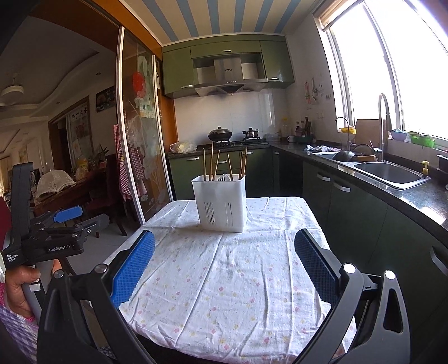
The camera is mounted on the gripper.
> the basket at column 220, row 200, width
[A] 48 mm [B] 142 mm [C] 82 mm [D] 28 mm
B
> Depth-wise, the basket at column 220, row 200 or the white flowered cloth at column 226, row 297: which comes first?
[A] the white flowered cloth [B] the basket
A
